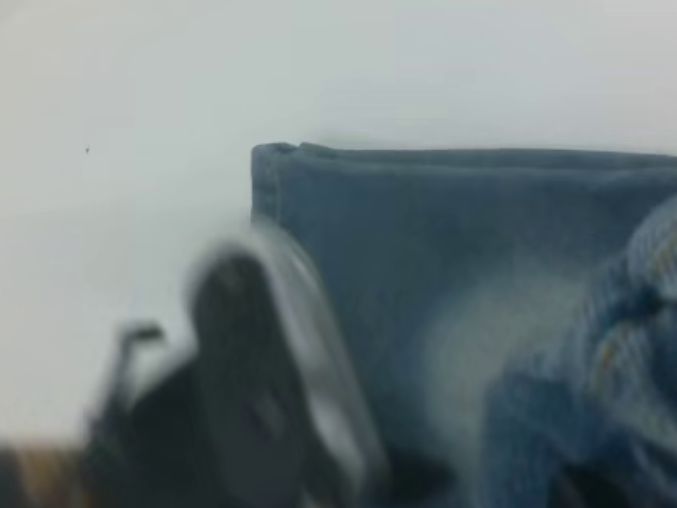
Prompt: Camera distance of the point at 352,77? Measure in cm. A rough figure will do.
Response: 52 centimeters

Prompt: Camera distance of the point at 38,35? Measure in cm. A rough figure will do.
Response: 79 centimeters

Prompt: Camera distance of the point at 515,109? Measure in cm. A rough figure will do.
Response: 44 centimeters

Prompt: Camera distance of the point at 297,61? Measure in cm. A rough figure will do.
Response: 56 centimeters

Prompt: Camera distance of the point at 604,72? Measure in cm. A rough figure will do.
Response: 42 centimeters

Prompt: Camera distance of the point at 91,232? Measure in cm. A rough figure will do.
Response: 64 centimeters

